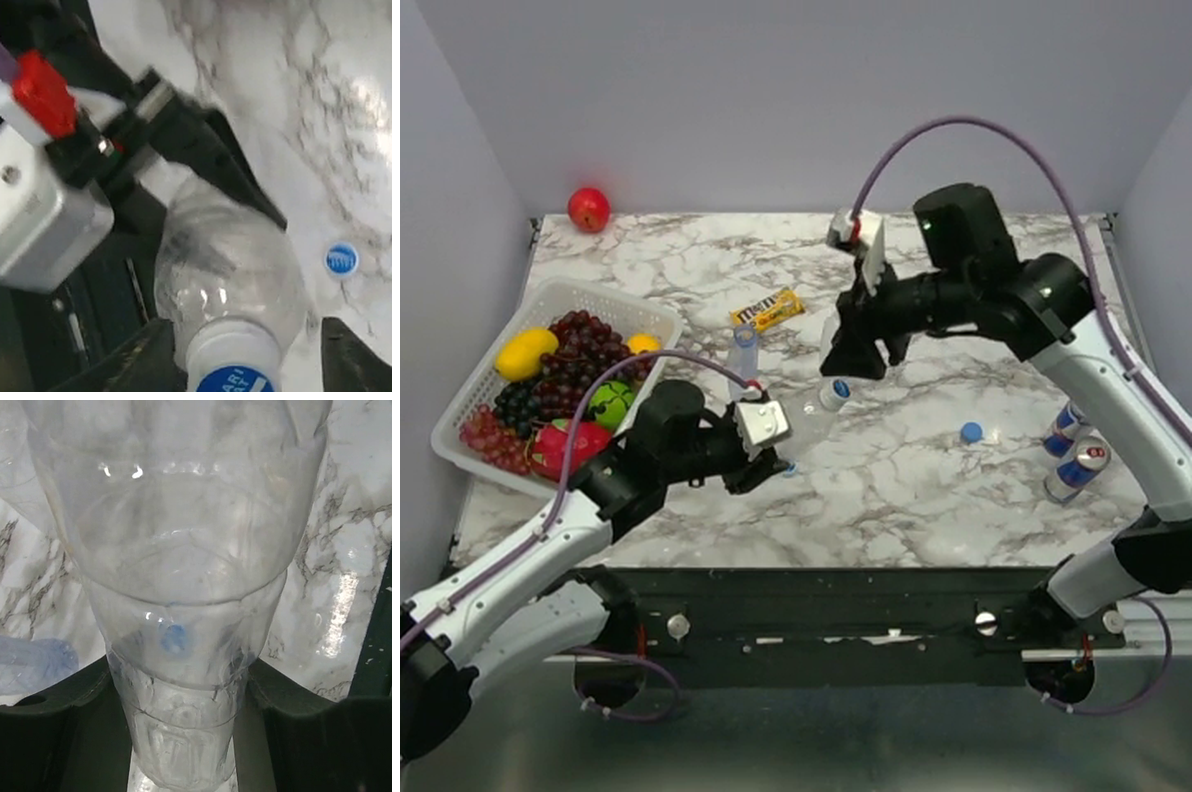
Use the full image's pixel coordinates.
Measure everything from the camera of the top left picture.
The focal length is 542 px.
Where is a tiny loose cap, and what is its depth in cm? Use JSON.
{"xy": [341, 257], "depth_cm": 45.7}
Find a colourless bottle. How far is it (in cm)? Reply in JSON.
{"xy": [227, 277], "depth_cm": 19.1}
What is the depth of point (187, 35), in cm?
51.9
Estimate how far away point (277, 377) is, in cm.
16.7
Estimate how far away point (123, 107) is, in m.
0.219
